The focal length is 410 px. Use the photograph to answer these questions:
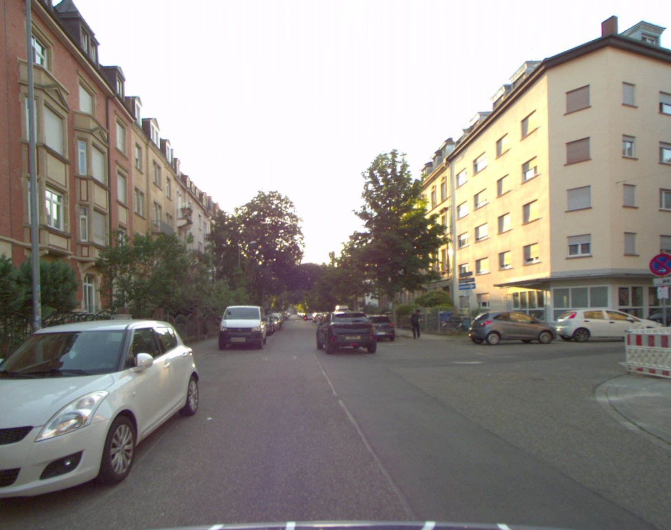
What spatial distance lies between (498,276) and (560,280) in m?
6.87

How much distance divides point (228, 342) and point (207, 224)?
41.1 metres

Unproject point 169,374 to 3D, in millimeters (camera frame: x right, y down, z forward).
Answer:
(-2181, 1425, 5025)

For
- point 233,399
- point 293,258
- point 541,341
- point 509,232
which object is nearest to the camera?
point 233,399

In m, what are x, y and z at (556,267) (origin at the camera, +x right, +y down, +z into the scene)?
(13.09, 0.32, 26.67)

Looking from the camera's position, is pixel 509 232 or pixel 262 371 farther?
pixel 509 232

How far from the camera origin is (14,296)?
708 centimetres

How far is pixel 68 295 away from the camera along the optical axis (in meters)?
8.65

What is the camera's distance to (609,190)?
2550 centimetres

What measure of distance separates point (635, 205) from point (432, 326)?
13130 mm

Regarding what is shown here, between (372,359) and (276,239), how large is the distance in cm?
2802

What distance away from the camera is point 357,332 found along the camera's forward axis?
1353 cm

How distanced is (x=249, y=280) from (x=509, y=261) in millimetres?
24574

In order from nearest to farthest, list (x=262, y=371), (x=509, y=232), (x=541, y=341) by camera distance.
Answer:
(x=262, y=371), (x=541, y=341), (x=509, y=232)

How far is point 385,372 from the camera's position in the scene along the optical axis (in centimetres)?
1063

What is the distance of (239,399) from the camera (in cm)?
751

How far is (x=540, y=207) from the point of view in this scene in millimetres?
28338

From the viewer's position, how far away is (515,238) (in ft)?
102

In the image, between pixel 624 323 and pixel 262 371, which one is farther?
pixel 624 323

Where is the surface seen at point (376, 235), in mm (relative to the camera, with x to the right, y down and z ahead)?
(2039, -1479, 22823)

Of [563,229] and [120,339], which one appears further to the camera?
[563,229]

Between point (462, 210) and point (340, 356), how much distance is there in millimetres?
29623

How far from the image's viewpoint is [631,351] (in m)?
10.1
